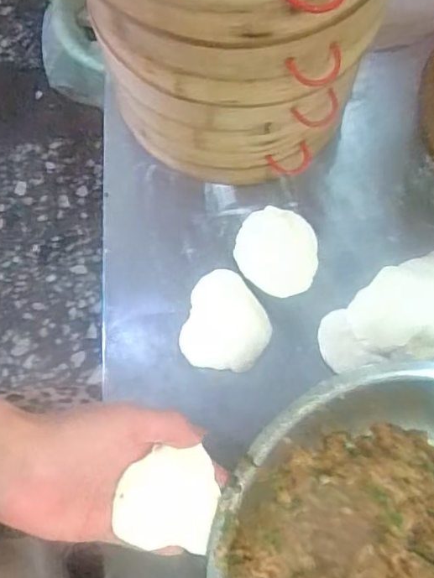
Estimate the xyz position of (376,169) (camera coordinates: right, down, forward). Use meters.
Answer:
(0.148, -0.111, 0.530)

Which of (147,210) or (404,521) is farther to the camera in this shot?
(147,210)

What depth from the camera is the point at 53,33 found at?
116.9cm

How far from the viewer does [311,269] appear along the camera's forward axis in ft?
1.633

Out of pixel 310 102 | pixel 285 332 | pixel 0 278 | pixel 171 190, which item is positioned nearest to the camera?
pixel 310 102

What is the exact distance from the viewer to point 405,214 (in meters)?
0.517

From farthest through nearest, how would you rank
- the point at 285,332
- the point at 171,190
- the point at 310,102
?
the point at 171,190 → the point at 285,332 → the point at 310,102

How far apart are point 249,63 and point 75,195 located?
1136 millimetres

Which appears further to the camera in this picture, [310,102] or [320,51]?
[310,102]

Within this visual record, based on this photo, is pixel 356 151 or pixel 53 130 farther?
pixel 53 130

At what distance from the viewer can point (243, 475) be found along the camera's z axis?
0.368 meters

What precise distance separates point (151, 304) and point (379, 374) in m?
0.198

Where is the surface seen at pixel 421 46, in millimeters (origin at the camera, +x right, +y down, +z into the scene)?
(206, -244, 573)

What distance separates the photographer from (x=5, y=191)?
1.443m

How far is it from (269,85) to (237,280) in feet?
0.563

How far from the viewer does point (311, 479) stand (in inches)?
16.73

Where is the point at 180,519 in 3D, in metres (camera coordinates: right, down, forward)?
(-0.022, 0.142, 0.356)

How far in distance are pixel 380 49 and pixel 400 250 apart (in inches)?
8.30

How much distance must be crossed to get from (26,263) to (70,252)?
0.107m

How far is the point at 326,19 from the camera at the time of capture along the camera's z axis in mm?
343

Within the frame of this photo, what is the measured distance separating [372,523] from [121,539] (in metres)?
0.172

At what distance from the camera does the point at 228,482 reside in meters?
0.368

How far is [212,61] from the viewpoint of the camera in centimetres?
36.3
